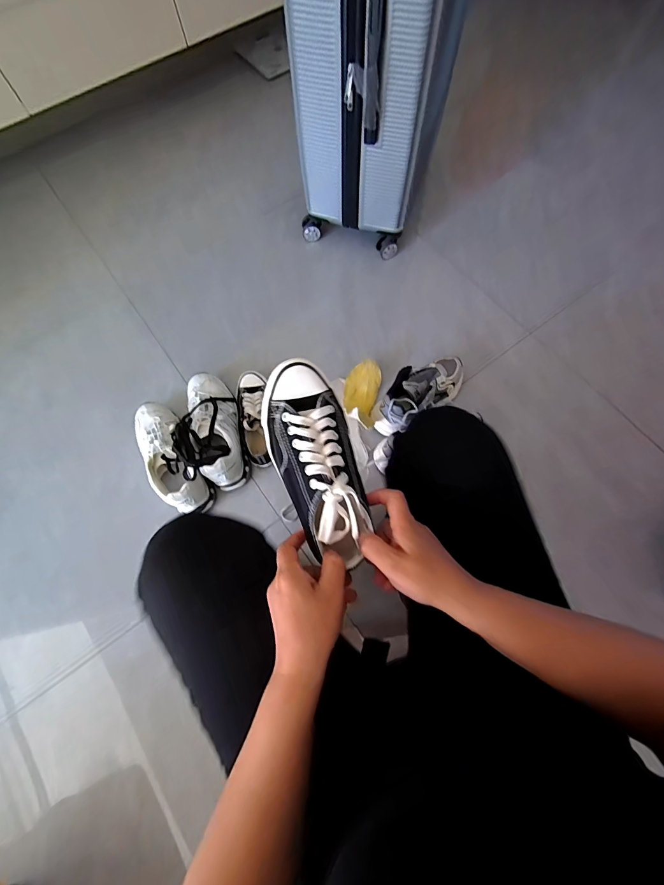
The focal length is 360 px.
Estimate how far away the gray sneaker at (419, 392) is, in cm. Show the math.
Edges: (374, 415), (463, 364)
Real span across the view: about 24.1 cm
Span in the image = sqrt((463 - 374)^2 + (415 - 364)^2) = 103 px
Depth = focal length * real span / span in the image = 360 * 24.1 / 103 = 84.2 cm
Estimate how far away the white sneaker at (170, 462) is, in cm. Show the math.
Edges: (141, 405), (196, 511)
Real span across the view: about 26.5 cm
Span in the image = sqrt((196 - 141)^2 + (511 - 405)^2) = 119 px
Depth = focal length * real span / span in the image = 360 * 26.5 / 119 = 80.2 cm
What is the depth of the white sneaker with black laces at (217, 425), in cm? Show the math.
Edges: (203, 373), (227, 491)
Real span across the view: about 27.1 cm
Span in the image = sqrt((227 - 203)^2 + (491 - 373)^2) = 120 px
Depth = focal length * real span / span in the image = 360 * 27.1 / 120 = 81.3 cm
